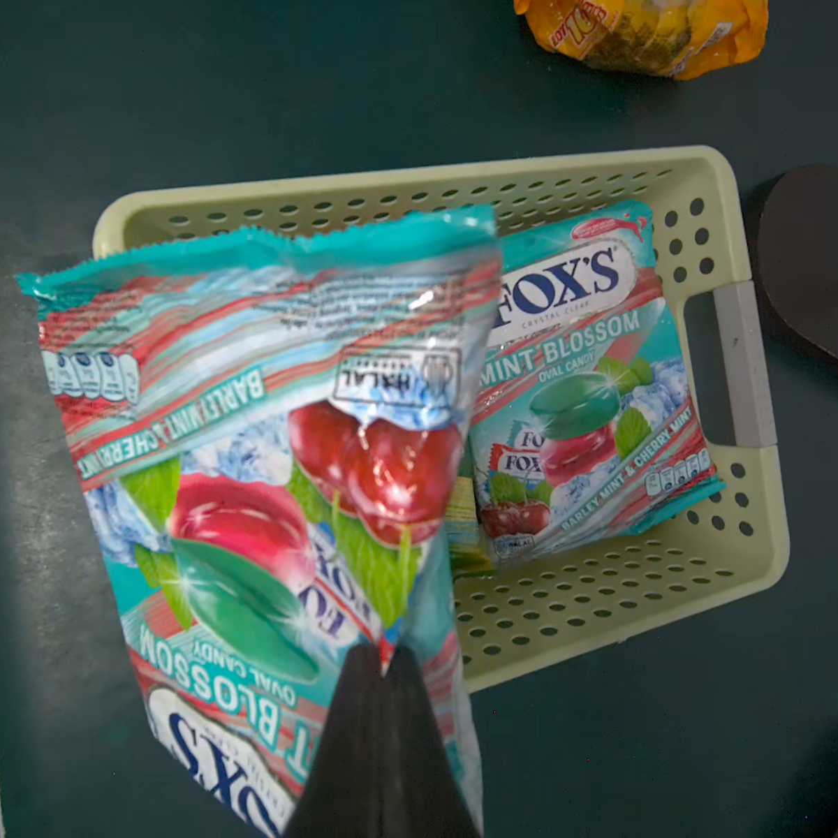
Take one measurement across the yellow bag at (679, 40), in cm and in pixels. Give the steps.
Real size ≈ 14.2 cm
Edge pixels: (536, 40), (764, 40)
Apparent size = 764 - 536 = 228 px
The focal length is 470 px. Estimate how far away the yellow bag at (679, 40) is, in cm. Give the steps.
Depth = focal length * real size / apparent size = 470 * 14.2 / 228 = 29.3 cm
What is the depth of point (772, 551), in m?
0.26
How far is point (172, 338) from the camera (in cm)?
10.2
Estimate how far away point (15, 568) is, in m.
0.24
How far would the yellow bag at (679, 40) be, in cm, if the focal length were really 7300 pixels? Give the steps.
Depth = focal length * real size / apparent size = 7300 * 14.2 / 228 = 454.6 cm
